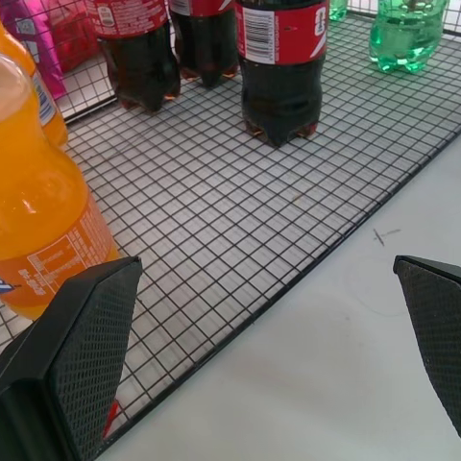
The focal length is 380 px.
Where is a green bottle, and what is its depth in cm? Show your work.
Position in the image: (407, 28)
Edge pixels: (370, 36), (440, 36)
Size in the image = 440 − 370 = 70 px
Physical size ≈ 6.0 cm
Depth = focal length × physical size ÷ size in the image = 380 × 6.0 ÷ 70 = 32.6 cm
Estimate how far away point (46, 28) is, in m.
0.358
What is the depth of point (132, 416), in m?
0.172
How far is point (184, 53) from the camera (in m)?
0.342
